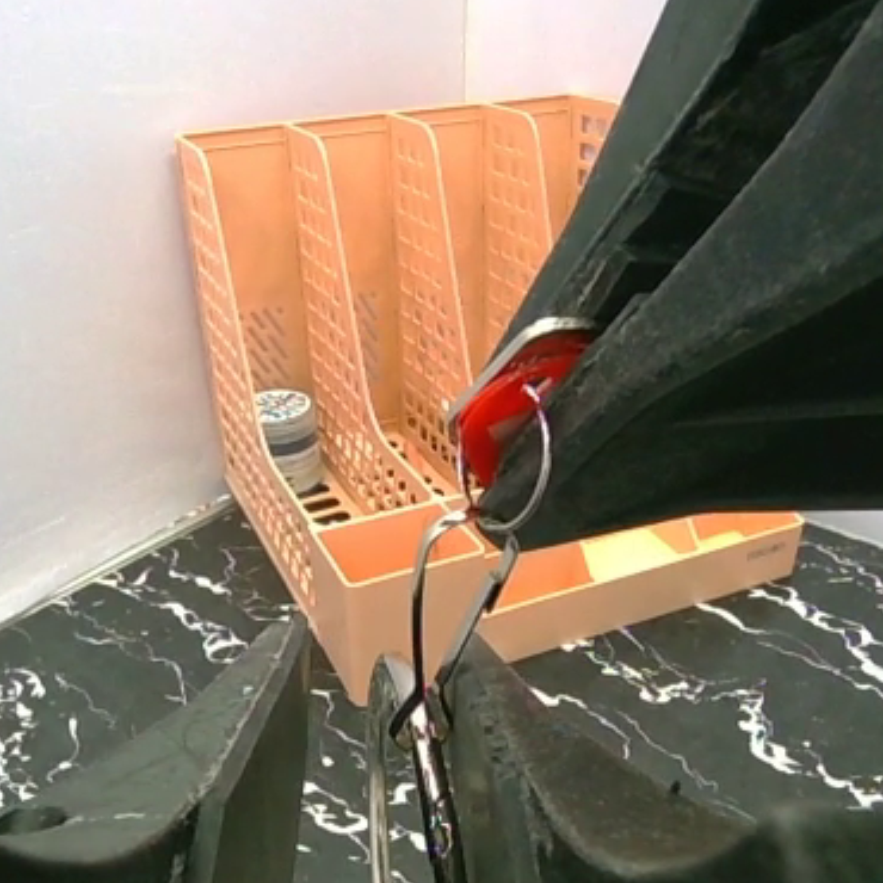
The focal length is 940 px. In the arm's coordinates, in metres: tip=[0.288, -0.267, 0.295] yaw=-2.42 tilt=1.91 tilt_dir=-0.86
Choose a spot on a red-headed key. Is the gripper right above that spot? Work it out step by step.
Red-headed key: at (499, 425)
Going straight down, the gripper lands: below the image
Offset right in the image ≈ 0.018 m
Offset up in the image ≈ -0.012 m, after correcting for the viewing angle (in raw pixels, the point is above the landing spot)
Image right, in the arm's axes = (cos(yaw), sin(yaw)) = (cos(-2.42), sin(-2.42)) = (-0.751, -0.661)
Image up, in the arm's axes = (-sin(yaw), cos(yaw)) = (0.661, -0.751)
Move = offset right · image right + offset up · image up = 0.018 · (-0.751, -0.661) + (-0.012) · (0.661, -0.751) = (-0.021, -0.003) m
New position = tip + move = (0.288, -0.267) + (-0.021, -0.003) = (0.267, -0.270) m
Distance to move = √((-0.021)² + (-0.003)²) = 0.021 m
Lined up (within 0.02 m)? 0.021 ≥ 0.02, so no
